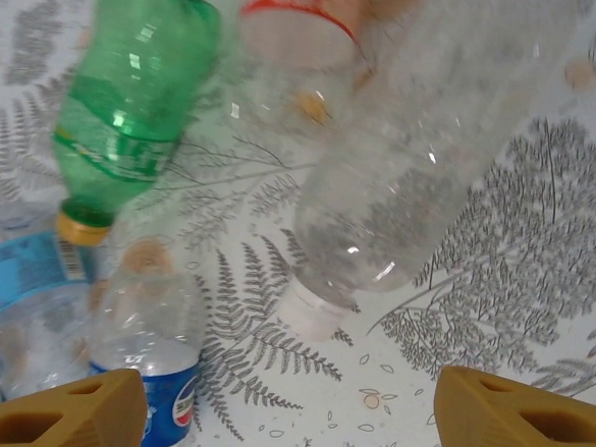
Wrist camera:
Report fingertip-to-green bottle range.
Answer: Roughly 6.8 inches
